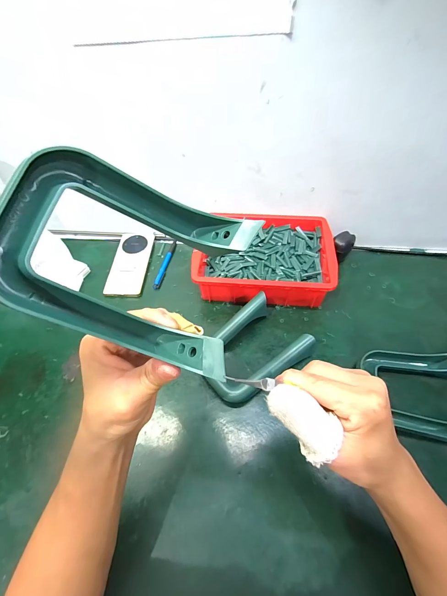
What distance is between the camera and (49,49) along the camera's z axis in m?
0.497

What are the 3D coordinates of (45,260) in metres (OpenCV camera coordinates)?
(-0.380, -0.080, 0.587)

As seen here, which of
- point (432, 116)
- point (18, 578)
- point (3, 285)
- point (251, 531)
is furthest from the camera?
point (432, 116)

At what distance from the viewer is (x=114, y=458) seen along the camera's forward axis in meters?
0.238

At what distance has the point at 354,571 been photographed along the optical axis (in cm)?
30.4

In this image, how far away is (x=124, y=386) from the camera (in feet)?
0.680

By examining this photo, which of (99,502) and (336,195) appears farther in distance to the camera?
(336,195)

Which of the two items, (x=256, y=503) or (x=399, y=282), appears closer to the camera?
(x=256, y=503)

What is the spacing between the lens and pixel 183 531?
33.0cm

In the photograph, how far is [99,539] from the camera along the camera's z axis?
0.798 feet

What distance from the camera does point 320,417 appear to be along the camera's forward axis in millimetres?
213

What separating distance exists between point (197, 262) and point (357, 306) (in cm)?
30.1

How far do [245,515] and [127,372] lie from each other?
26.4cm

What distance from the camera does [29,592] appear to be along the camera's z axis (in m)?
0.223

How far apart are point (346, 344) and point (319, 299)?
0.089m

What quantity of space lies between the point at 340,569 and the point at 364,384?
0.823 feet

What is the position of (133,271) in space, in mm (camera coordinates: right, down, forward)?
(-184, -54, 564)

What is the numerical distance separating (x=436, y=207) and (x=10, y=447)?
2.566 ft

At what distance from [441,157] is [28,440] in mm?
751

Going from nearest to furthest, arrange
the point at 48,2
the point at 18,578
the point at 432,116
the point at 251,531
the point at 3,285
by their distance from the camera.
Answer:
1. the point at 3,285
2. the point at 18,578
3. the point at 251,531
4. the point at 432,116
5. the point at 48,2

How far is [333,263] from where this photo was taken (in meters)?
0.474

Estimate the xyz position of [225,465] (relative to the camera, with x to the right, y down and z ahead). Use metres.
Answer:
(0.002, 0.226, 0.371)

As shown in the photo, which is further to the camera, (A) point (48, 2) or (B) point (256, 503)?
(A) point (48, 2)
